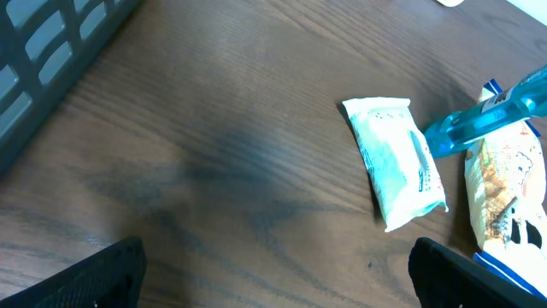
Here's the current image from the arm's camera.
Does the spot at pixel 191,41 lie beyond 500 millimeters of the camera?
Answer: Nope.
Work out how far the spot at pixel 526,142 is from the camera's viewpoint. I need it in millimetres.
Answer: 328 millimeters.
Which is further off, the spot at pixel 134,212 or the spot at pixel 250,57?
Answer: The spot at pixel 250,57.
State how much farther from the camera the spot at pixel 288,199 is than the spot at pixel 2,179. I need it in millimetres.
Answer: 66 millimeters.
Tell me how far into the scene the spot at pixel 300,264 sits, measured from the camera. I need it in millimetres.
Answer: 207 millimeters.
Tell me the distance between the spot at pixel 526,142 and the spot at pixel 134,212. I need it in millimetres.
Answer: 422 millimeters.
